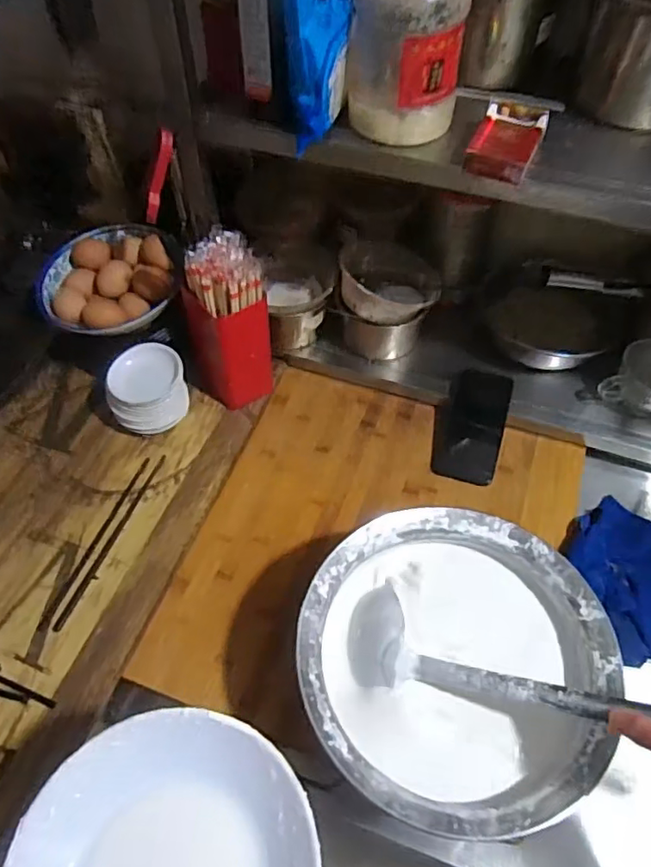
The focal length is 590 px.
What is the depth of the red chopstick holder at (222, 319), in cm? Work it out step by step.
Edge pixels: (213, 228), (239, 408)
Actual size ~ 23.0 cm
Size in the image = sqrt((239 - 213)**2 + (408 - 228)**2) = 182 px
Depth = focal length * actual size / size in the image = 590 * 23.0 / 182 = 74.6 cm
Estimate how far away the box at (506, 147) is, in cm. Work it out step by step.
Edge pixels: (523, 104), (488, 178)
Actual size ~ 7.6 cm
Size in the image = sqrt((523 - 488)**2 + (178 - 104)**2) = 82 px
Depth = focal length * actual size / size in the image = 590 * 7.6 / 82 = 54.7 cm
